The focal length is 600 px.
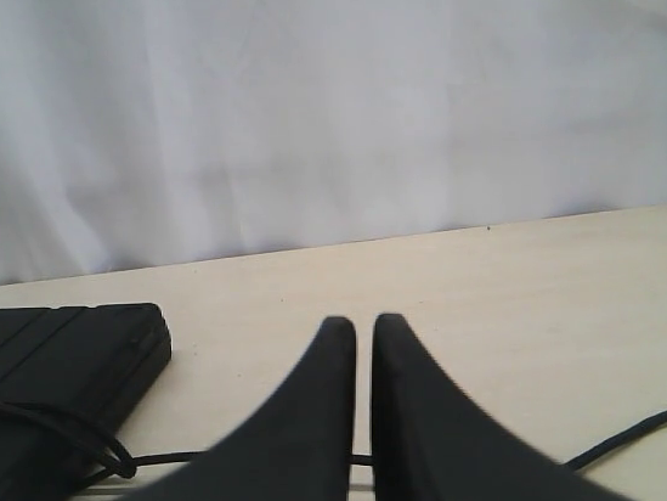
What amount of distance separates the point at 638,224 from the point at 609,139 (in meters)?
0.105

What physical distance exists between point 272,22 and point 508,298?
0.383 metres

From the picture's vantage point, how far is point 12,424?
40.6cm

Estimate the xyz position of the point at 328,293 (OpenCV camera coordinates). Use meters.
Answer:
(-0.005, 0.046, 0.650)

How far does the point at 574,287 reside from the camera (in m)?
0.592

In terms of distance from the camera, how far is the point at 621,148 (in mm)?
703

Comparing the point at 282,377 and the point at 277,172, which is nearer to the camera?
the point at 282,377

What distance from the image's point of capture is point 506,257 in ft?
2.204

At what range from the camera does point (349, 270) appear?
2.280 ft

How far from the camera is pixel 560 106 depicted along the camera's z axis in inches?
26.74

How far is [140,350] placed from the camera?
1.667ft

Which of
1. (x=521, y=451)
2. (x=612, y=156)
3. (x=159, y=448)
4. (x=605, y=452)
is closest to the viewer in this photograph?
(x=521, y=451)

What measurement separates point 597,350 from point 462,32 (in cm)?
36.1

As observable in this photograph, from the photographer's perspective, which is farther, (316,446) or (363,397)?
(363,397)

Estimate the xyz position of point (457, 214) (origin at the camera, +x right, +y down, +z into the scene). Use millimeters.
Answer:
(155, -45, 746)

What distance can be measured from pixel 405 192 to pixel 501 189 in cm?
11.7

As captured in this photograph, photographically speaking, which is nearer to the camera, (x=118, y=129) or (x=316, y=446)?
(x=316, y=446)

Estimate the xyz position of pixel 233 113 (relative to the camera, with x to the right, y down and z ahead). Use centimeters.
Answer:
(-11.6, -16.0, 69.4)

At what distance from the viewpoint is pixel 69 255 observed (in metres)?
0.781

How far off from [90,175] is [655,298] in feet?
2.082

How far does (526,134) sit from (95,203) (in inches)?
20.97

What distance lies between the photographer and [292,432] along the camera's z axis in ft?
0.245

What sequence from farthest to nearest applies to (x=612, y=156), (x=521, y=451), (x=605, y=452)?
(x=612, y=156)
(x=605, y=452)
(x=521, y=451)
